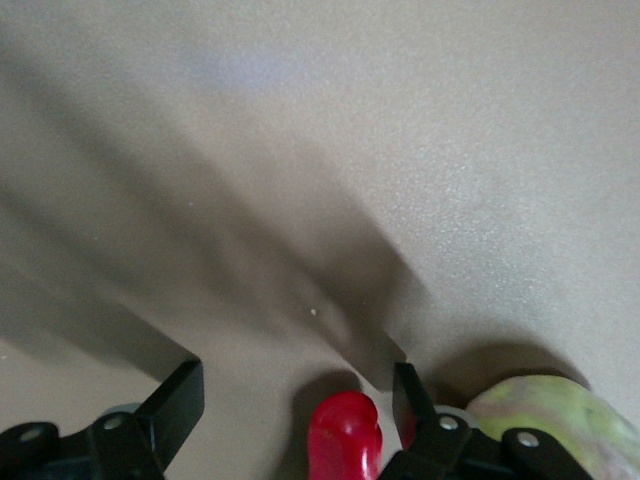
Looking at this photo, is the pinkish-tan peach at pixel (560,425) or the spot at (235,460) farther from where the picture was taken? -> spot at (235,460)
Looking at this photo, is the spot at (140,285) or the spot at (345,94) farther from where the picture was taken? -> spot at (140,285)
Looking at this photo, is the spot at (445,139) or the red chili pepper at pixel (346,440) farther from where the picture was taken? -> red chili pepper at pixel (346,440)
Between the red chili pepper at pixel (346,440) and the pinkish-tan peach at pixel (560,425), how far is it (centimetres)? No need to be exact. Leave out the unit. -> 7
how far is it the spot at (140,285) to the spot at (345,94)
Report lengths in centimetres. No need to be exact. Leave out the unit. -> 9
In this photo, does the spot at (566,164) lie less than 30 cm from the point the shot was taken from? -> yes
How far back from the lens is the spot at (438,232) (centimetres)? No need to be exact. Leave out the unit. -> 13
